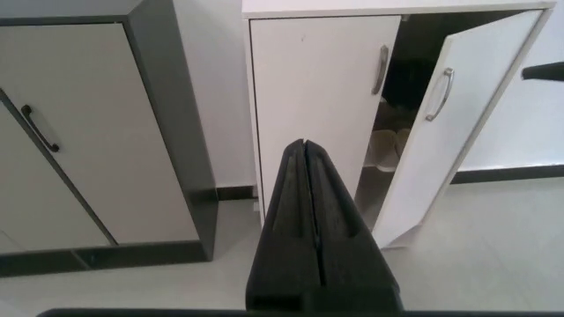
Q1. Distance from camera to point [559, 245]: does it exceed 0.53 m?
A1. Yes.

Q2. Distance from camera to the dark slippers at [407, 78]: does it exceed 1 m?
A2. No.

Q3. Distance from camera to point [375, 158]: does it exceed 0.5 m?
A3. Yes.

